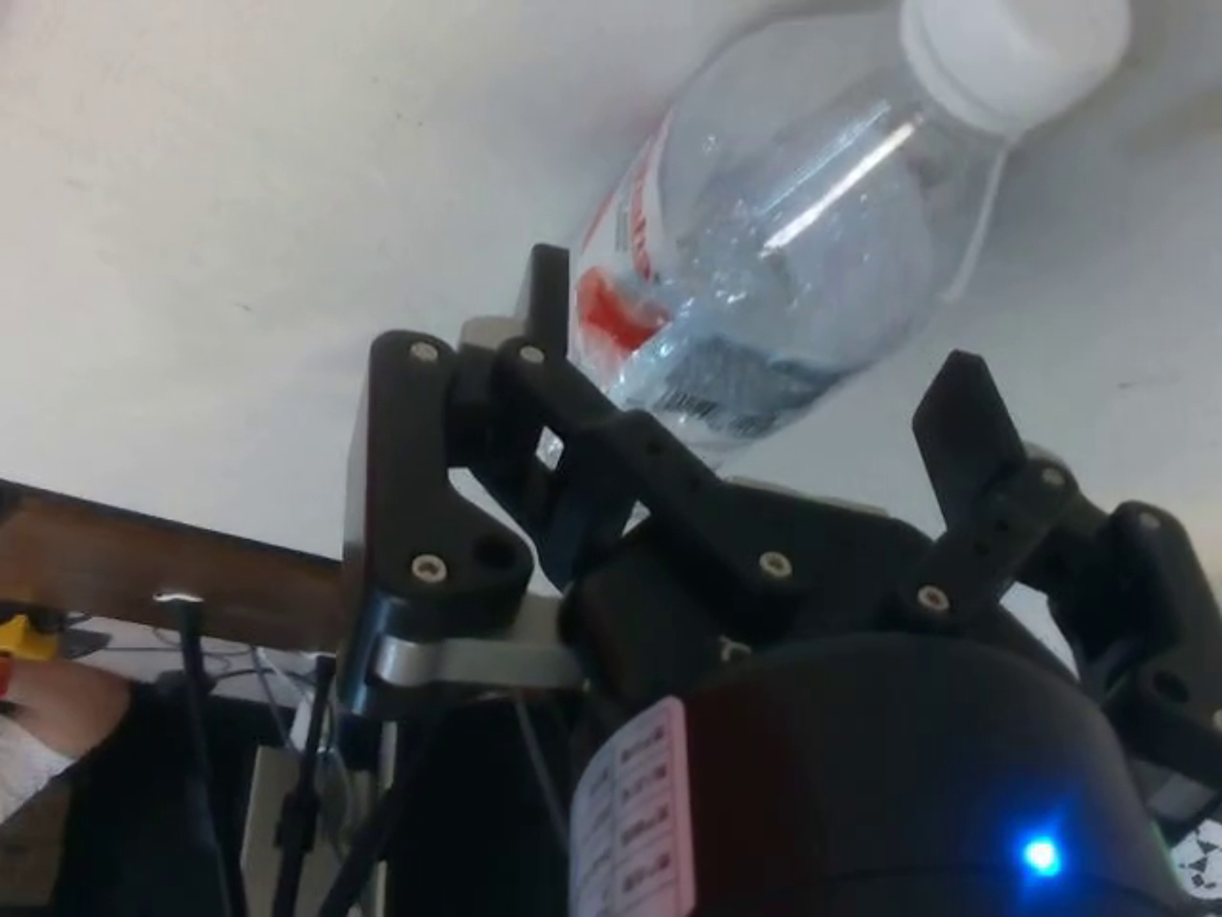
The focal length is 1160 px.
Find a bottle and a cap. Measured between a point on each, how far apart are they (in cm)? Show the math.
Bottle: at (804, 205), depth ~ 20.5 cm
Cap: at (1007, 65), depth ~ 17.1 cm
Gap across the image ~ 2.6 cm
Depth gap = 20.5 - 17.1 = 3.4 cm
Distance = sqrt(gap across the image**2 + depth gap**2) = sqrt(2.6**2 + 3.4**2) = 4.3 cm
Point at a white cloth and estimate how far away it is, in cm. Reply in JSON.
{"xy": [31, 765], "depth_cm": 180.2}
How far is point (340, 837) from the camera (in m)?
1.443
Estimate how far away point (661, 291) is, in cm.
22.9
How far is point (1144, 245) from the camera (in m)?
0.293
